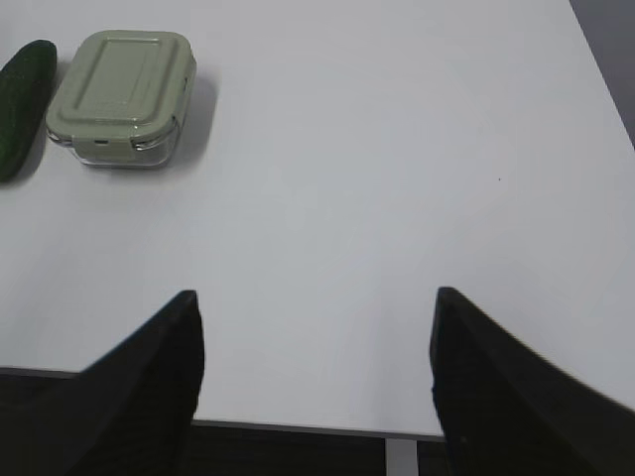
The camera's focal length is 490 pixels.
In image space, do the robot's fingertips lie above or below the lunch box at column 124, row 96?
Below.
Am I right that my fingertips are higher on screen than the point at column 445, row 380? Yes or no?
Yes.
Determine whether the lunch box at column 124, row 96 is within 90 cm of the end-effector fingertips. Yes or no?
Yes.
